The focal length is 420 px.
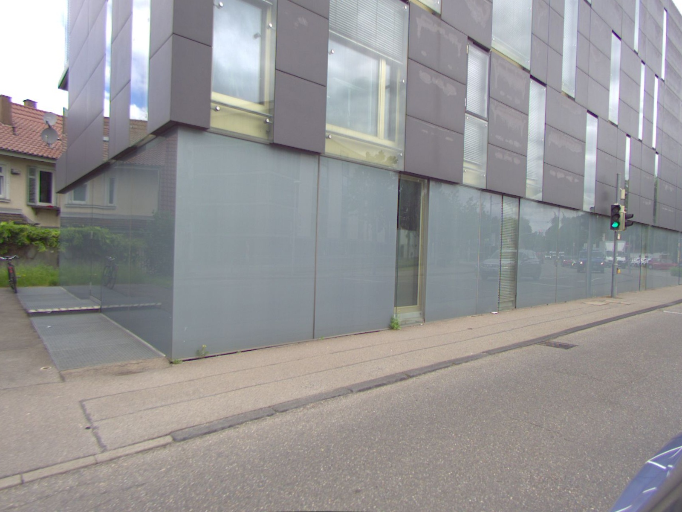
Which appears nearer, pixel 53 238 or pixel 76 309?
pixel 76 309

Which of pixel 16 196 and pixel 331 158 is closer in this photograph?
pixel 331 158

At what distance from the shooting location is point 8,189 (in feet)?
61.6

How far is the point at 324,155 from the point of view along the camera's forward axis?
23.4 ft

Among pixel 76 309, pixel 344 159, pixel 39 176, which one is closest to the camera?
pixel 344 159

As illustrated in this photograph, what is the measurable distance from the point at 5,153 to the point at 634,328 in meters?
24.2

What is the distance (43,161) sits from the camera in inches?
787

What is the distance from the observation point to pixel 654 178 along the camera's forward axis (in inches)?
740

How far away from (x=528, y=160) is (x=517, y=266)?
2.74 metres

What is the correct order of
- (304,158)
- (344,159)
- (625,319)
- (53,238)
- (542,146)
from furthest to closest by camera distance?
(53,238)
(542,146)
(625,319)
(344,159)
(304,158)

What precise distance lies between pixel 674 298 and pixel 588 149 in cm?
581

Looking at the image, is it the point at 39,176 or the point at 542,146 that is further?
the point at 39,176

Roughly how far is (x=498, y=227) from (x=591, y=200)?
19.9ft

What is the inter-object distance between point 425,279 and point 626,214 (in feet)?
34.5

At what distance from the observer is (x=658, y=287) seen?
19.5 meters

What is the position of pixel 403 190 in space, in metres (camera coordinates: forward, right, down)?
(8.54, 1.24, -1.26)

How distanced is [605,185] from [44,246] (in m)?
20.1

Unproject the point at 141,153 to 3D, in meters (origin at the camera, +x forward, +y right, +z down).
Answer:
(6.62, -3.20, -1.58)

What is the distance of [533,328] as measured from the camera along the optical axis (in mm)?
8626

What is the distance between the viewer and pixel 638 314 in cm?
1133

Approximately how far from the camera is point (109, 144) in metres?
7.81

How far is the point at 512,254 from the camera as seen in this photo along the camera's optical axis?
1154 centimetres

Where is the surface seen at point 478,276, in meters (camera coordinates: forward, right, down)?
(10.36, 3.29, 0.47)
